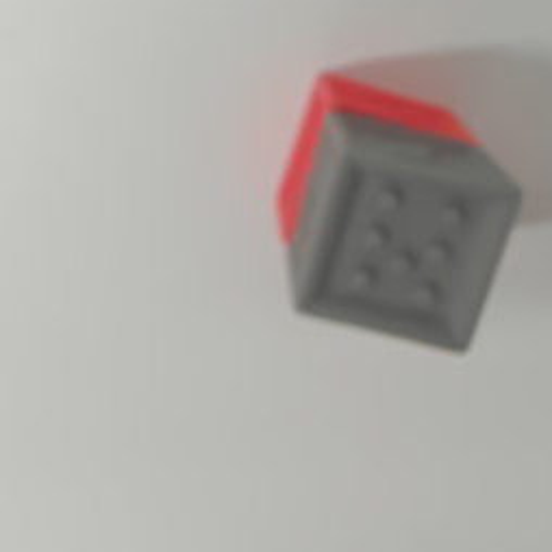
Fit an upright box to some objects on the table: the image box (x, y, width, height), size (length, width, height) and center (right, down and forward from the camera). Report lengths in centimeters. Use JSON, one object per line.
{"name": "red and gray block", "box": [278, 74, 244, 278], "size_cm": [6.1, 6.0, 10.4], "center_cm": [3.5, -2.9, 37.6]}

